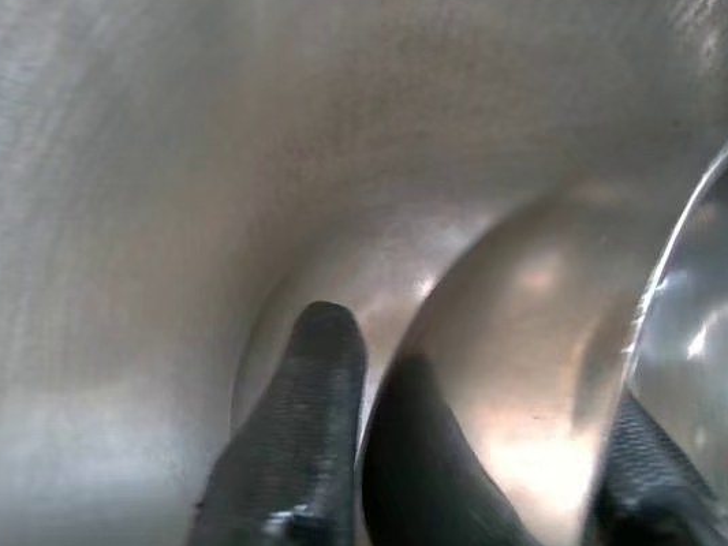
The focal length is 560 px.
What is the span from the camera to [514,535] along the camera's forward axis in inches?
2.46

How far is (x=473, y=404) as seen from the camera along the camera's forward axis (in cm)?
7.6

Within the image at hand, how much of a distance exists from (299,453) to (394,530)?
20mm

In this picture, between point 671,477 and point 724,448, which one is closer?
point 671,477

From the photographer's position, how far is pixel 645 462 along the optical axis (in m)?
0.063

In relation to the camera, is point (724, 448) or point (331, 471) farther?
point (724, 448)

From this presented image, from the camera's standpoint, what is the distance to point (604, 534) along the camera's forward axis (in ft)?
0.196

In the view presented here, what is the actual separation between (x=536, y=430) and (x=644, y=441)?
13 mm

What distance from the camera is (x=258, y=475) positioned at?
61mm

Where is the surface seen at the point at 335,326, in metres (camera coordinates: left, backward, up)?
(0.004, -0.086, -0.008)

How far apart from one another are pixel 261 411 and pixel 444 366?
1.09 inches

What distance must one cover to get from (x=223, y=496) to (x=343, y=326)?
3.2cm

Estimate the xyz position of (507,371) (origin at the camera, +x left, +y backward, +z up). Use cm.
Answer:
(-2.0, -7.6, -1.4)

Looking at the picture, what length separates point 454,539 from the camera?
0.218 feet

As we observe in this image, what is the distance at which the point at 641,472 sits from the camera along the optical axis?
0.061 metres

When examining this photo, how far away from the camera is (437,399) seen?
78 mm

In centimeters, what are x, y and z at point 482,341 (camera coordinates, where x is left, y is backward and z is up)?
(-1.8, -8.1, -1.0)

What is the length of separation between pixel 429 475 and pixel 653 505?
0.027 metres

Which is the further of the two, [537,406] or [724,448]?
[724,448]

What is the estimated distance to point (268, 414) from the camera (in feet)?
0.225
